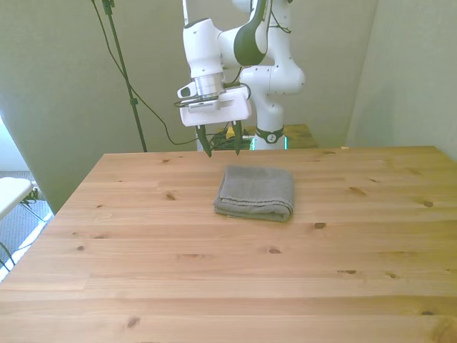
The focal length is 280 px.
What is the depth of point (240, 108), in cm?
72.4
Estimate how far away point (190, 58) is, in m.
0.697
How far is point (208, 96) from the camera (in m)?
0.731
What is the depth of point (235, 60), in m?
0.728
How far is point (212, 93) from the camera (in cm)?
71.7
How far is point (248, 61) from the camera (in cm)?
71.2
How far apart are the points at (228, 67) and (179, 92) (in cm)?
15.0
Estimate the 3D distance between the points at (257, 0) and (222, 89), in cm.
25.5
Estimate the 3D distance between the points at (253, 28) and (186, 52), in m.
0.173
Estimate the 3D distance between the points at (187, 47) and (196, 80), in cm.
7.9
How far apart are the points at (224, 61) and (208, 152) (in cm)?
25.1
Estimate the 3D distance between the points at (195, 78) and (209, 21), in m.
0.138
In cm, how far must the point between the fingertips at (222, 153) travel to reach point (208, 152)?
4.2
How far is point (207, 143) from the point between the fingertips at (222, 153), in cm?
5.2
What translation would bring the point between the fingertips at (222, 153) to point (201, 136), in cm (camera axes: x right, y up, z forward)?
-5.9, 4.6, -0.9
